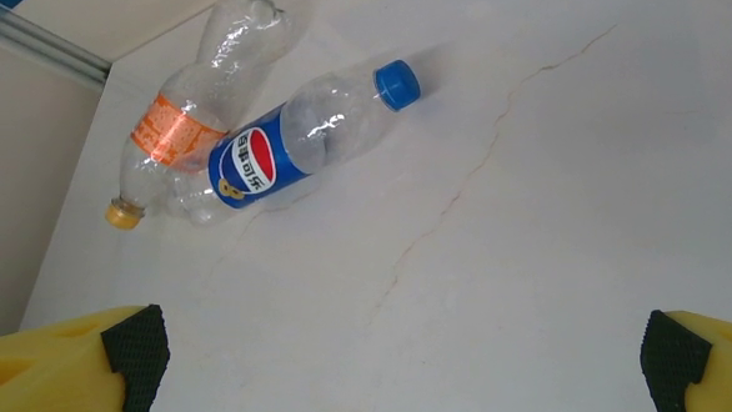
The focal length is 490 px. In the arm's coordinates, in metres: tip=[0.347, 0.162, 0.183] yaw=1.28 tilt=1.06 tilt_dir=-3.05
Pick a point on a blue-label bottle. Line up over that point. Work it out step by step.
Blue-label bottle: pixel (281, 150)
Going straight down, the gripper lands at: (613, 380)
Offset right in the image ≈ -0.181 m
Offset up in the image ≈ 0.147 m
Image right, in the arm's axes = (cos(yaw), sin(yaw)) = (cos(1.28), sin(1.28)) = (0.287, 0.958)
Image up, in the arm's axes = (-sin(yaw), cos(yaw)) = (-0.958, 0.287)
Move = offset right × image right + offset up × image up = -0.181 × (0.287, 0.958) + 0.147 × (-0.958, 0.287) = (-0.193, -0.131) m
New position = tip + move = (0.347, 0.162) + (-0.193, -0.131) = (0.154, 0.031) m
Distance to move = √((-0.193)² + (-0.131)²) = 0.233 m
Lined up to begin with (within 0.02 m)? 0.233 ≥ 0.02, so no
